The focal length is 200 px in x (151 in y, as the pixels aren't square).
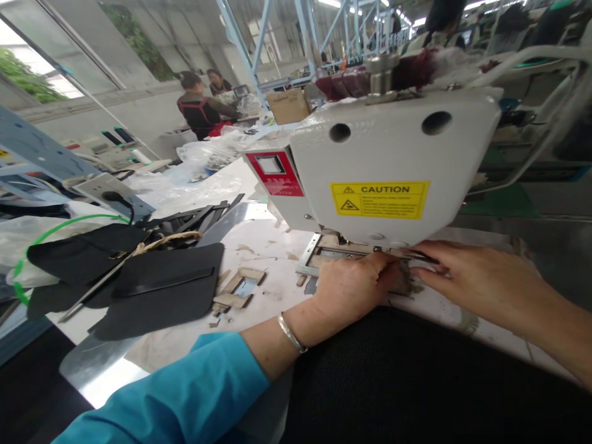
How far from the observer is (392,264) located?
9.23 inches

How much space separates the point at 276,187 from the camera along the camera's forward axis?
0.176m

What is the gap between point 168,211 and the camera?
0.659 m

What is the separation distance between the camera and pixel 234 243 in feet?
1.349

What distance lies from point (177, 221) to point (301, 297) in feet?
1.533

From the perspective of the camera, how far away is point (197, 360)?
0.188 m

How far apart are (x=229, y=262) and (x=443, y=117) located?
0.380 meters

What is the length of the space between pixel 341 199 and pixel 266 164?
2.64 inches

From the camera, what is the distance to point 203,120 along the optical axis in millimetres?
2227

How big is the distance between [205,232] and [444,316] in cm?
49.2

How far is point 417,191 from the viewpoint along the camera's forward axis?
119 millimetres

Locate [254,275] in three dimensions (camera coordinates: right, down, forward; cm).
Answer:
(-6.8, 11.8, 32.9)

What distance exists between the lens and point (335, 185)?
0.142 metres

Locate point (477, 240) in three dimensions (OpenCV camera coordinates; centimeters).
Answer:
(26.7, 3.7, 27.0)

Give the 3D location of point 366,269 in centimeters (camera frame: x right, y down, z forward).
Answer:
(7.3, 6.6, 19.9)

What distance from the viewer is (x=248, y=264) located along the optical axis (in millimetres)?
358

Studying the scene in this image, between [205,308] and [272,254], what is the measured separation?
14.5 cm

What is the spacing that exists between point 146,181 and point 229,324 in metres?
1.069
